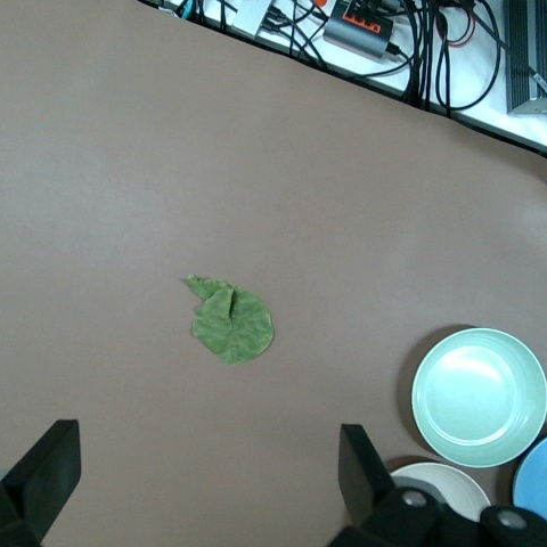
Can the hand, opened 6cm, get around the leaf seen at <233, 324>? Answer: no
What is the distance between the pale mint-green plate seen at <479, 388> and the leaf seen at <233, 324>, measured point to point? Report lengths in centimetres. Answer: 37.0cm
What's the distance to the leaf seen at <233, 324> from the camera position? Report lengths in centimetres. Answer: 63.3cm
